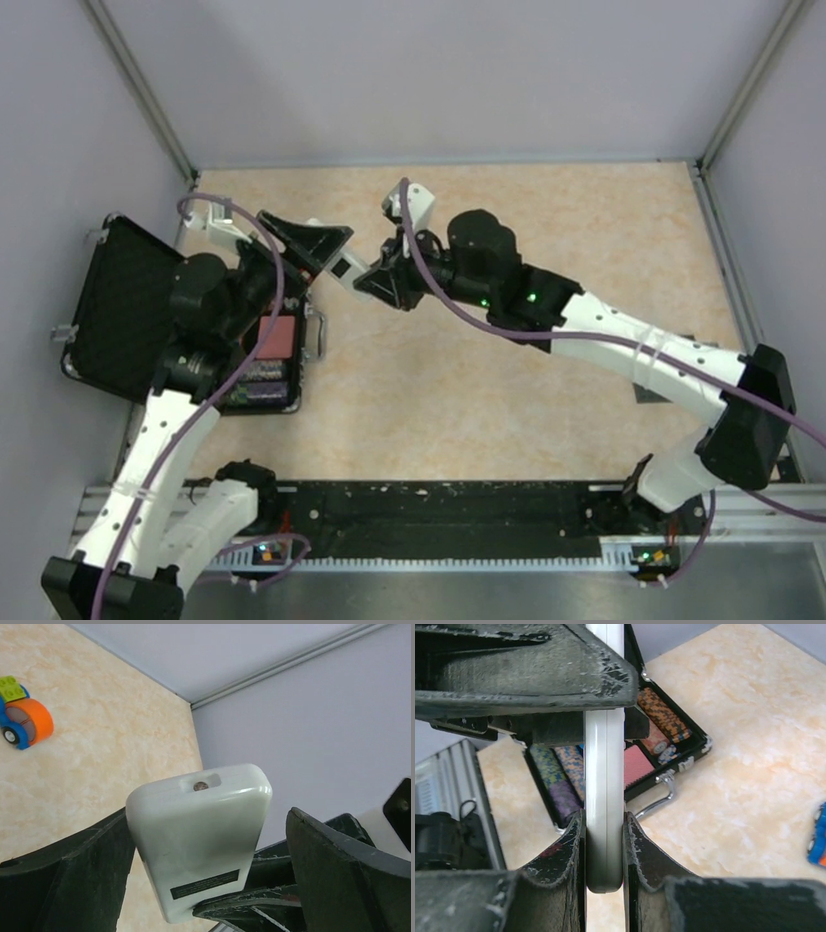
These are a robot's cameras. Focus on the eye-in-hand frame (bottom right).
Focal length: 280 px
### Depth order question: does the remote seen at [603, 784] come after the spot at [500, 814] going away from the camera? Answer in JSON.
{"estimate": false}

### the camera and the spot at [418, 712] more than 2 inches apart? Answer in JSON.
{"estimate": true}

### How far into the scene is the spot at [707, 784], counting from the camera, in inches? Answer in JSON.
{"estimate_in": 18.5}

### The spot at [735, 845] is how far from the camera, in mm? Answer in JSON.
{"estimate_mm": 416}

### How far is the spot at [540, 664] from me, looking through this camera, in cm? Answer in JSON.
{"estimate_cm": 9.1}

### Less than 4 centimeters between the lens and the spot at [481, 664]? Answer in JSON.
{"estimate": false}

